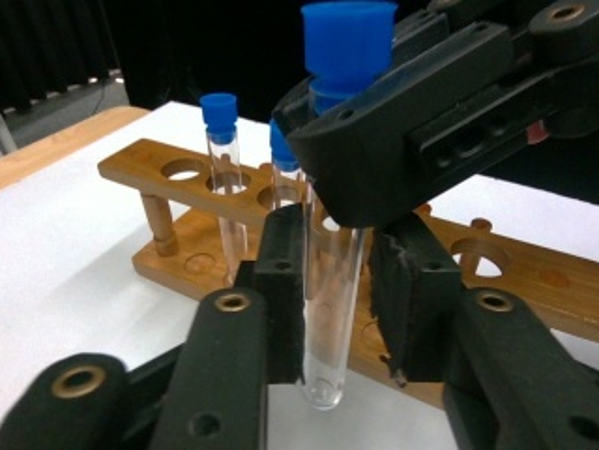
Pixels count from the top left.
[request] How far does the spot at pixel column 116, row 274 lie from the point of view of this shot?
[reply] about 27.3 centimetres
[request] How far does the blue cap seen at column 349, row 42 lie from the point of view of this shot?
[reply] about 5.8 centimetres
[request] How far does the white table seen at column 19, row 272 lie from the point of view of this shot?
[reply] about 27.5 centimetres
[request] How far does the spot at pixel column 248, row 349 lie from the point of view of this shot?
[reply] about 6.0 centimetres
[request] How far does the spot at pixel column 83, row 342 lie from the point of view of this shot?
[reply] about 23.1 centimetres
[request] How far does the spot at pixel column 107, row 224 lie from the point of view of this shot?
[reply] about 31.6 centimetres
